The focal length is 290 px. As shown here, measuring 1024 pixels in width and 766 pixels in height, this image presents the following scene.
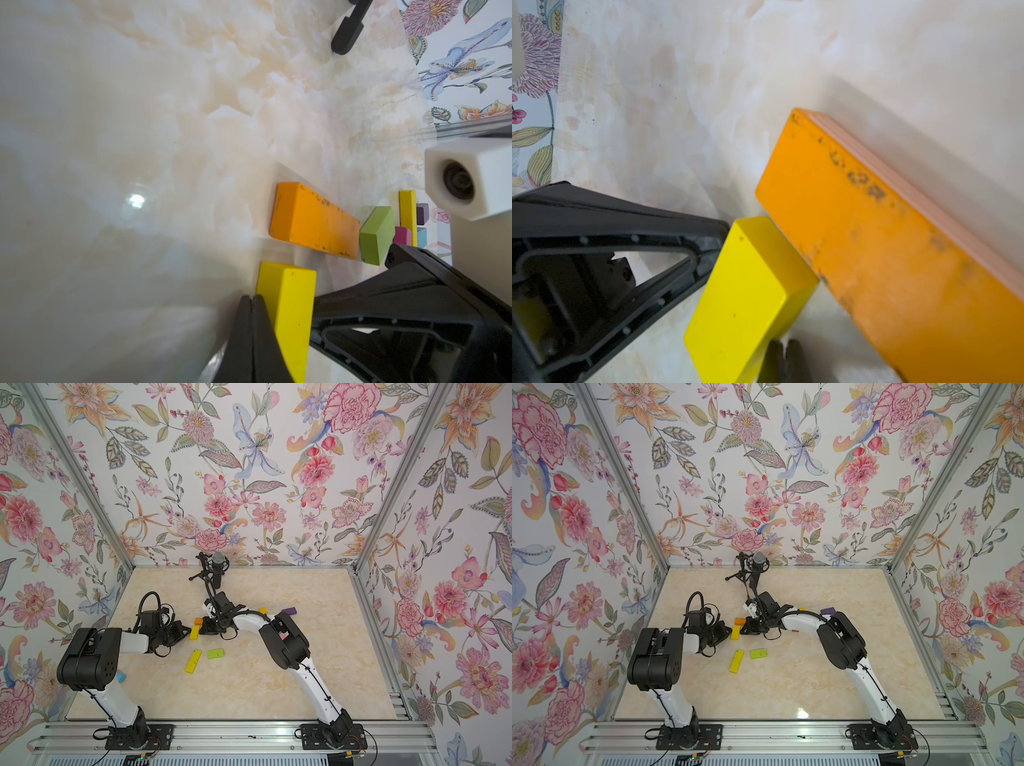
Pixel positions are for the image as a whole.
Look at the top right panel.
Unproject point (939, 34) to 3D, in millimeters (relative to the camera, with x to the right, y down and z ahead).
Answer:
(38, -33, 63)

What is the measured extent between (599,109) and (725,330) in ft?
0.720

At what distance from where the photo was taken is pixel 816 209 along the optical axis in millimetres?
69

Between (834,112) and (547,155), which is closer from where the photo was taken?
(834,112)

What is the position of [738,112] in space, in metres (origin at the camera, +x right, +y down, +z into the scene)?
(-0.011, -0.029, 0.115)

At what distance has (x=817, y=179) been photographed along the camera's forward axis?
68 millimetres

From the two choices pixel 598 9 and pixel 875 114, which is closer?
pixel 875 114

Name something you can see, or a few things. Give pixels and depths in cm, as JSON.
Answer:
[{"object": "orange block", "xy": [945, 284], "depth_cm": 4.9}, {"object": "yellow block", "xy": [746, 306], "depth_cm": 8.8}]

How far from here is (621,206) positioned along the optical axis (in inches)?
4.01

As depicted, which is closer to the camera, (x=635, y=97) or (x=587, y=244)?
(x=587, y=244)

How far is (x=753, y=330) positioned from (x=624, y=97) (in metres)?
0.177

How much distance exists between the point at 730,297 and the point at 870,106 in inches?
2.65

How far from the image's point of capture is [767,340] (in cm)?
8.9

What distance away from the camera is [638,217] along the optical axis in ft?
0.322

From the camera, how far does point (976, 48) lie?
0.058 meters

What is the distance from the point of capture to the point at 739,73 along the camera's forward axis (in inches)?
4.50

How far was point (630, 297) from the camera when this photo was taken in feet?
0.387

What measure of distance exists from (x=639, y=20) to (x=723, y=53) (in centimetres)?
9.6
